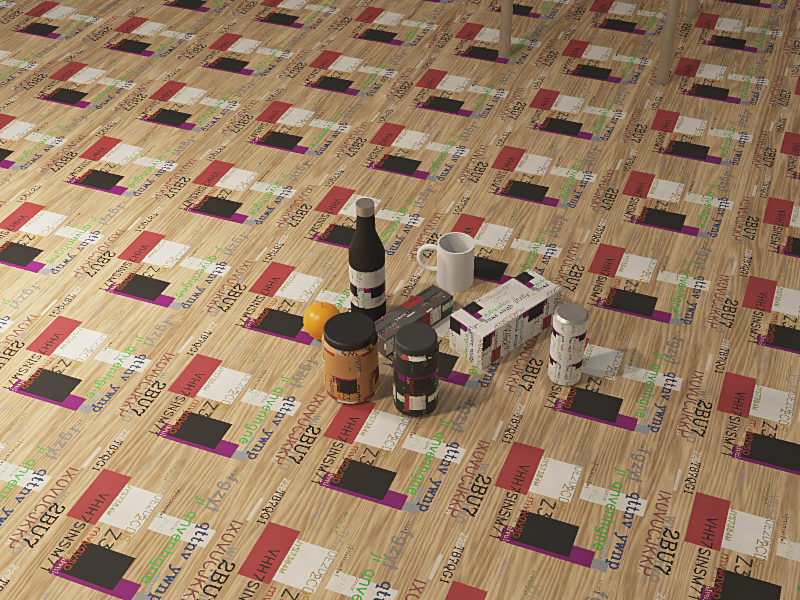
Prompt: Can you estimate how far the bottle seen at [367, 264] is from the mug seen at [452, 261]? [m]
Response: 0.18

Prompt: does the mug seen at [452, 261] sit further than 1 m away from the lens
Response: Yes

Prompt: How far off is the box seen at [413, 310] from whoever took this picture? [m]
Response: 1.83

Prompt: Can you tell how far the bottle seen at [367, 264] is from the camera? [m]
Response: 1.77

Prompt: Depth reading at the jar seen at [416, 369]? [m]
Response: 1.62

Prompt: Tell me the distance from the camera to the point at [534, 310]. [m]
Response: 1.79

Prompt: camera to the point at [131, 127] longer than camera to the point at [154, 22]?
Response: No

